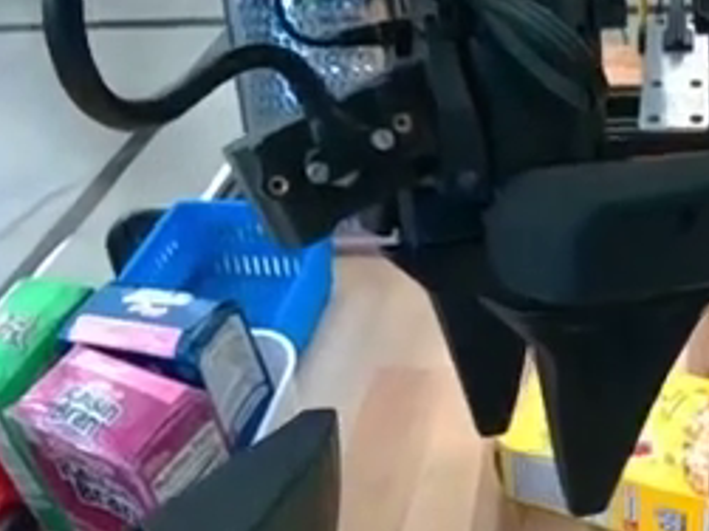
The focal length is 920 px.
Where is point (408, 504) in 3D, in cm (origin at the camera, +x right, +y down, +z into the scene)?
(2.8, 11.9, 45.1)

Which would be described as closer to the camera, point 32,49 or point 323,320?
point 323,320

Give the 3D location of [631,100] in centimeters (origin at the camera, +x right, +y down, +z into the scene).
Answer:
(21.4, -12.7, 69.0)

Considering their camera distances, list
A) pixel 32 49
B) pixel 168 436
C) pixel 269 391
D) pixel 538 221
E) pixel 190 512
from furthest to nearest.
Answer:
pixel 32 49, pixel 269 391, pixel 168 436, pixel 538 221, pixel 190 512

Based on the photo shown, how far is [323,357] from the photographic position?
1.798 ft

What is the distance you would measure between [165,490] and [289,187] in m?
0.159

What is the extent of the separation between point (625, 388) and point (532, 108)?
3.13 inches

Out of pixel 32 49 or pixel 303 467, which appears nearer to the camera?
pixel 303 467

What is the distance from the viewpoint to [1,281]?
2.227m

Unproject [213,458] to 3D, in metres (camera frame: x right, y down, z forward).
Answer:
(-0.054, 0.076, 0.365)

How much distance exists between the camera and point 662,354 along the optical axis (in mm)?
236

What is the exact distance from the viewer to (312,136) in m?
0.237

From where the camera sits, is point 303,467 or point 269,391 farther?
point 269,391

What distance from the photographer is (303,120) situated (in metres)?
0.239

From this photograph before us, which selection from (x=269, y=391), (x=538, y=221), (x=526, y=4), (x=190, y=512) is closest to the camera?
(x=190, y=512)

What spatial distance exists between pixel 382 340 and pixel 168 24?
290.8cm

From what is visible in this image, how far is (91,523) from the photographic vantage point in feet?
1.259

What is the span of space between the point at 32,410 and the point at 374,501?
17.4 cm

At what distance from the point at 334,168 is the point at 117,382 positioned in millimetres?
168

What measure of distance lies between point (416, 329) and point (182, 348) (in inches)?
8.07

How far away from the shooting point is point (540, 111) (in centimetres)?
24.7

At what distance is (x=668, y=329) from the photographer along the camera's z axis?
232 millimetres

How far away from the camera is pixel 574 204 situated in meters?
0.190
